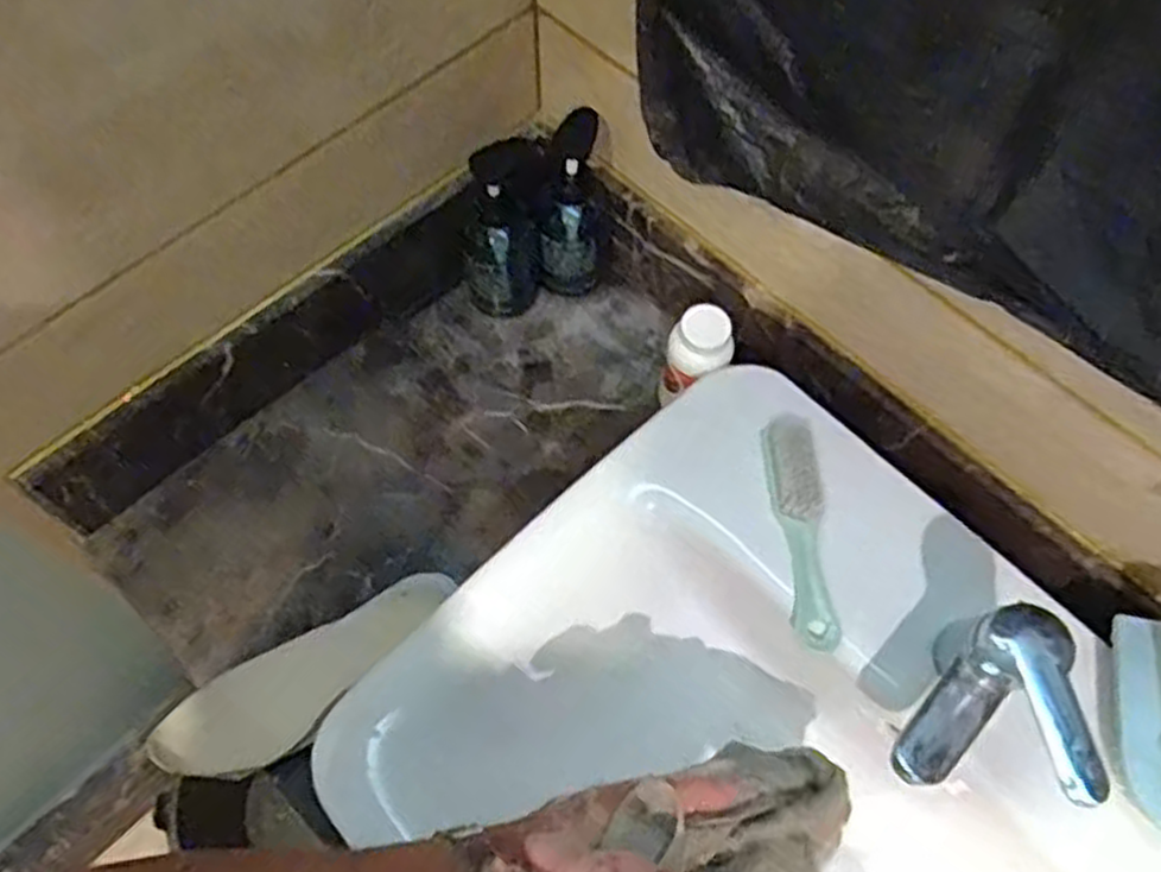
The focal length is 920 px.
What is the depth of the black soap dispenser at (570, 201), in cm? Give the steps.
Endpoints: (570, 111), (569, 296)
True size ≈ 16.3 cm
Size in pixels = √((570 - 569)² + (296 - 111)²) = 185 px
Depth = focal length × true size / size in pixels = 920 × 16.3 / 185 = 81.1 cm
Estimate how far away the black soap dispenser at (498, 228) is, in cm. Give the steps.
Endpoints: (505, 139), (499, 317)
True size ≈ 15.5 cm
Size in pixels = √((505 - 499)² + (317 - 139)²) = 178 px
Depth = focal length × true size / size in pixels = 920 × 15.5 / 178 = 80.1 cm
